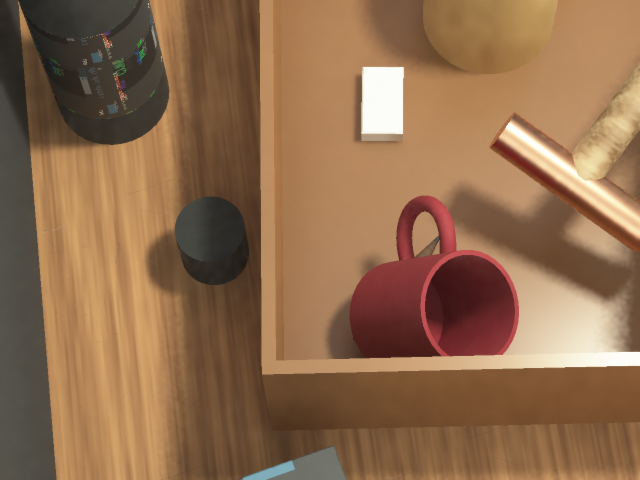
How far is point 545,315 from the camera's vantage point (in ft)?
3.62

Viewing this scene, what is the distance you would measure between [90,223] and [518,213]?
28.2cm

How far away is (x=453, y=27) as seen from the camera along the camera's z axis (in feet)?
3.69

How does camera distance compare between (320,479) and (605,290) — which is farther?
(605,290)

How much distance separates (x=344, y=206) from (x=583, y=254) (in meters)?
0.16

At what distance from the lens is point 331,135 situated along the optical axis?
3.789ft

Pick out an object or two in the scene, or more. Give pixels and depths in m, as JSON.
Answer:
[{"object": "mug", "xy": [453, 300], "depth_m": 1.086}]

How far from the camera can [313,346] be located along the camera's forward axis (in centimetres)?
110.1

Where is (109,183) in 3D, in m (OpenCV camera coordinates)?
(-0.140, -0.038, 1.149)

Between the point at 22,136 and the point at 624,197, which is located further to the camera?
the point at 22,136

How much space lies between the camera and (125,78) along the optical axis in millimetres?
1081

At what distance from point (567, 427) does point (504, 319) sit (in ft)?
0.30

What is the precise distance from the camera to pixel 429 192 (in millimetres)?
1138

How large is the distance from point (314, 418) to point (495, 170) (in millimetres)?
213

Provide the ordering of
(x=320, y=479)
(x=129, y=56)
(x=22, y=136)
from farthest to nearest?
(x=22, y=136)
(x=129, y=56)
(x=320, y=479)

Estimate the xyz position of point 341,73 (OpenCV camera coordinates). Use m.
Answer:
(0.015, -0.113, 1.172)

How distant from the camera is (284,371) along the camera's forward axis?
0.97 metres

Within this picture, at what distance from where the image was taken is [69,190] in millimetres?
1148
